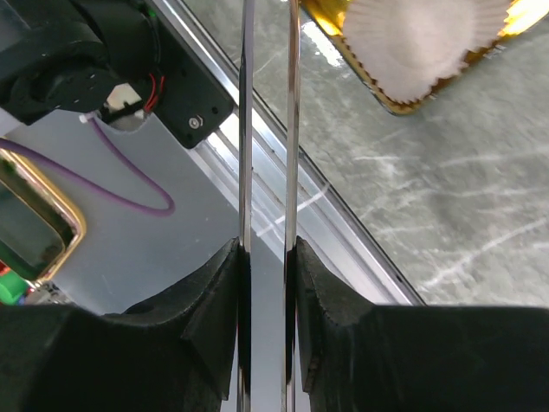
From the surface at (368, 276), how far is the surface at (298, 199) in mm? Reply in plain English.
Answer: Somewhere around 103 millimetres.
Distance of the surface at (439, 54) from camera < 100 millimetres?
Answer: no
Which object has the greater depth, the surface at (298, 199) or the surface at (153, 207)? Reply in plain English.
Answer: The surface at (153, 207) is further away.
